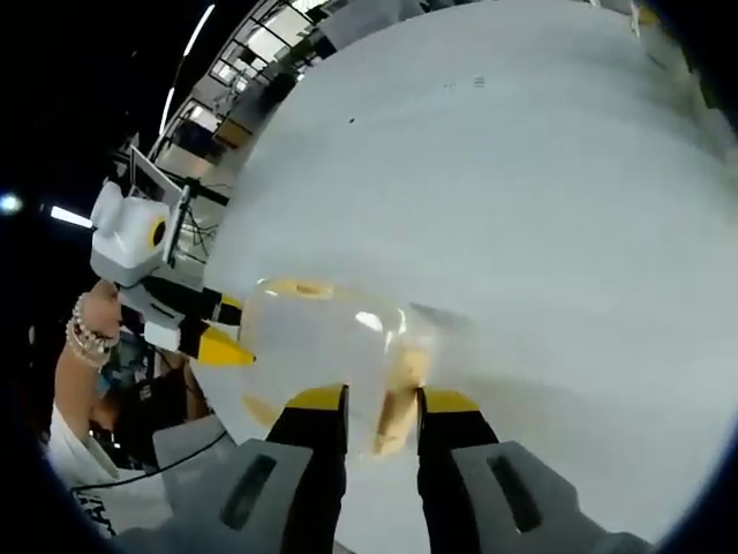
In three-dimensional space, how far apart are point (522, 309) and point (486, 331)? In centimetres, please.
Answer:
approx 3.2 cm
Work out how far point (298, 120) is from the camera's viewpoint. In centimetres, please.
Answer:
It's 49.5 cm away.
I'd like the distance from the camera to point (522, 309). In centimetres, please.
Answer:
Depth: 15.1 cm.
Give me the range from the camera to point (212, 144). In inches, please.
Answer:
The camera is 147.5 in from point (212, 144).
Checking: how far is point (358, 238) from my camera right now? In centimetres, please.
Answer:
Maybe 25.6 cm.
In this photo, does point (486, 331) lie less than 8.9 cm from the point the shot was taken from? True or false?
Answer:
false
